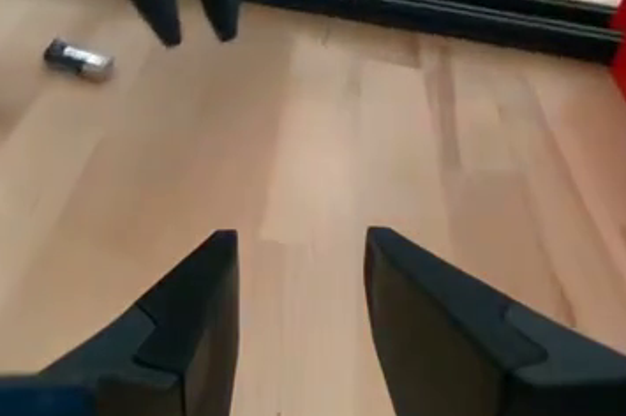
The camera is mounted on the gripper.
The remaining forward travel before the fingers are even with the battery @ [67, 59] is 25.9 centimeters.
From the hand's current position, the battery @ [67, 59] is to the left.
